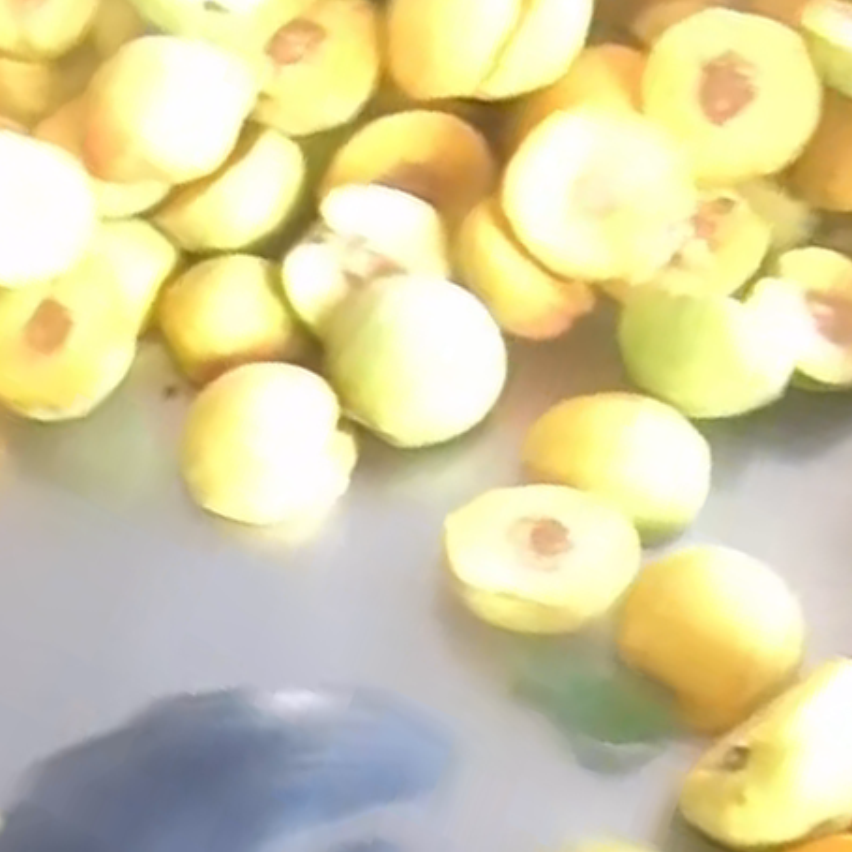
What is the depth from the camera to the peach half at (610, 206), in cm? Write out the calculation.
Opposite edges: (498, 193), (697, 193)
Actual span across the view ≈ 7.3 cm
Span in the image = 697 - 498 = 199 px
Focal length ≈ 1380 px
Depth = focal length · actual span / span in the image = 1380 · 7.3 / 199 = 50.6 cm
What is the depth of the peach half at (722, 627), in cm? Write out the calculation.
Opposite edges: (647, 563), (776, 691)
Actual span across the view ≈ 5.6 cm
Span in the image = √((776 - 647)² + (691 - 563)²) = 182 px
Depth = focal length · actual span / span in the image = 1380 · 5.6 / 182 = 42.5 cm
